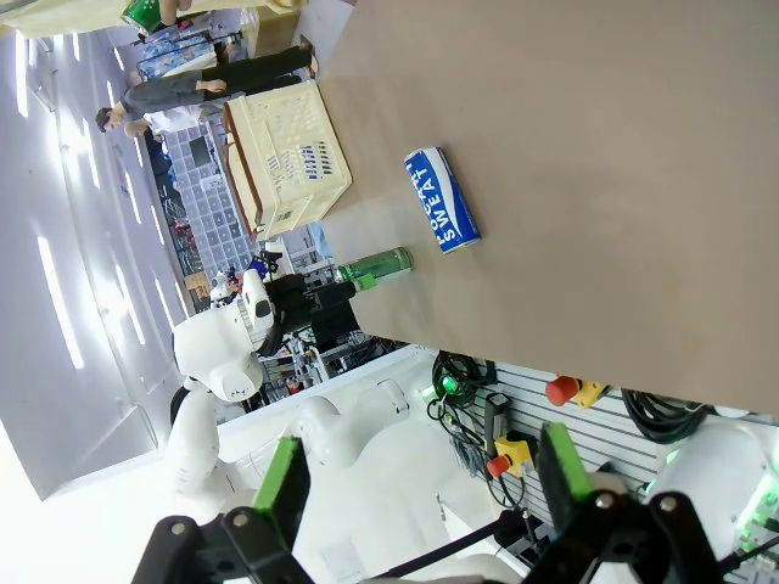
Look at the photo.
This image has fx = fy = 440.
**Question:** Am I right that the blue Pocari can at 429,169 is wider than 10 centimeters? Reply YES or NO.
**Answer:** NO

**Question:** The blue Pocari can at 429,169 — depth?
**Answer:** ~51.1 centimeters

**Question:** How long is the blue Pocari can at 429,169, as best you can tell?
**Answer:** ~12.7 centimeters

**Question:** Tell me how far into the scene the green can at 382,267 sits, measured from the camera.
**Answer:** ~72.6 centimeters

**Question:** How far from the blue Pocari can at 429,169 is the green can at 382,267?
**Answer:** ~24.6 centimeters

